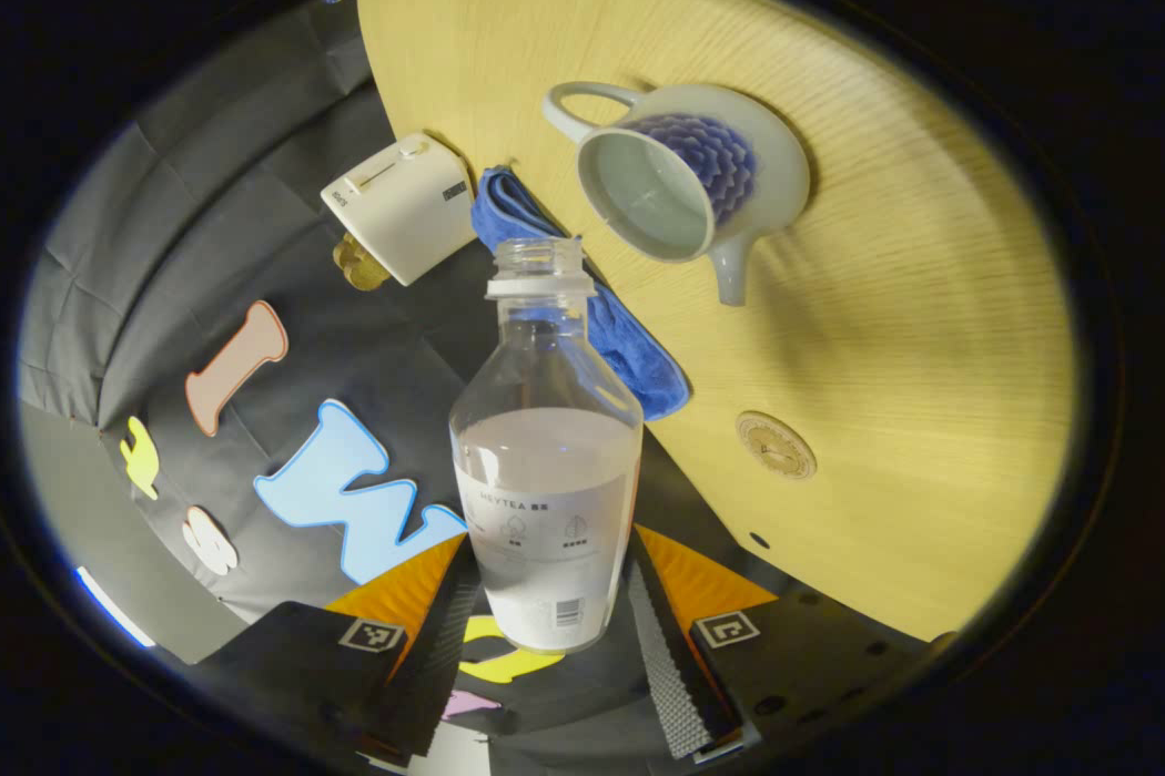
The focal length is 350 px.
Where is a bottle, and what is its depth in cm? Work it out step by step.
Location: (546, 417)
Endpoints: (453, 446), (639, 446)
Span in pixels = 639 − 453 = 186 px
True span ≈ 5.5 cm
Distance = focal length × true span ÷ span in pixels = 350 × 5.5 ÷ 186 = 10.3 cm
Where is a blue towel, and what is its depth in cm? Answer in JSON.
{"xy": [507, 217], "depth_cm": 30.2}
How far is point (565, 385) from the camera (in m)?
0.10
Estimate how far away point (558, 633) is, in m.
0.11
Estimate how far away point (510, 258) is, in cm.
10.1
